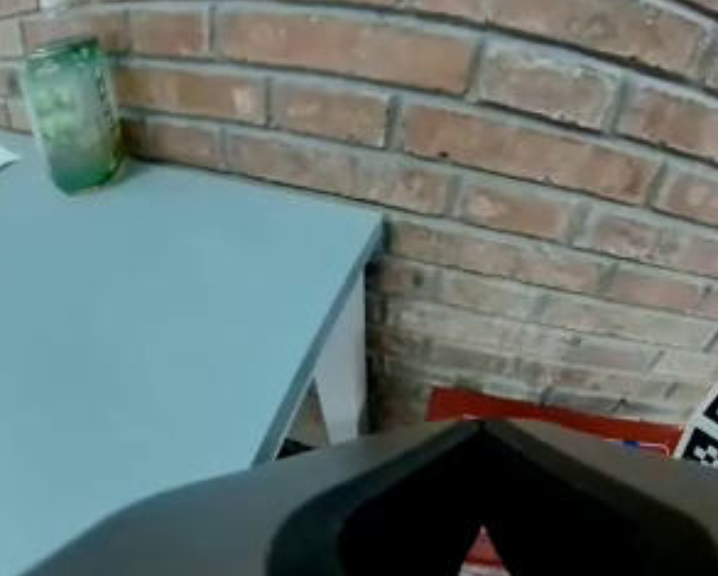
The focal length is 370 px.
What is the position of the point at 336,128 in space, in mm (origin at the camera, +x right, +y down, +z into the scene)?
(-25, -144, 329)

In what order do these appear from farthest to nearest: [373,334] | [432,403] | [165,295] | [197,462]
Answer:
[373,334] → [432,403] → [165,295] → [197,462]

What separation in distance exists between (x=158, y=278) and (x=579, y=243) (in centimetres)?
37.6

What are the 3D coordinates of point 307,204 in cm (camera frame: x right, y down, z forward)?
(-5.3, -8.2, 37.6)

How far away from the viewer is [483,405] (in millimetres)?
440

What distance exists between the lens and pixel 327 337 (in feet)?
0.912

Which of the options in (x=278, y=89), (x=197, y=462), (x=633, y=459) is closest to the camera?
(x=633, y=459)

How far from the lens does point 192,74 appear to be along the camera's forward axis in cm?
34.5

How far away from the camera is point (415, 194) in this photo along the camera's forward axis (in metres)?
0.345

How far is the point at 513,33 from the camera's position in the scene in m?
0.220

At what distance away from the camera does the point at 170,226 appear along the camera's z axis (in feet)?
1.142

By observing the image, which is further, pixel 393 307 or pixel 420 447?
pixel 393 307

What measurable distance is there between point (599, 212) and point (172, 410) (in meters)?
0.364

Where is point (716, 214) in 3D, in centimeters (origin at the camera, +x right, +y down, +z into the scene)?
(33.0, -6.3, 23.6)

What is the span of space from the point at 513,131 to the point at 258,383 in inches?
10.51

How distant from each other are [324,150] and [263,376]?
0.215m

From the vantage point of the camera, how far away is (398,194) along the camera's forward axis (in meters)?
0.352

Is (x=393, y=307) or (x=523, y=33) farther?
(x=393, y=307)

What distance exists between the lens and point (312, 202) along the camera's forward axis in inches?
14.89

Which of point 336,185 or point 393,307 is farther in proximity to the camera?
point 393,307

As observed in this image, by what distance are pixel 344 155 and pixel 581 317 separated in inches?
12.46

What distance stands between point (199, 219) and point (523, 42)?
1.058 ft

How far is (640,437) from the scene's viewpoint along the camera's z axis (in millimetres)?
378
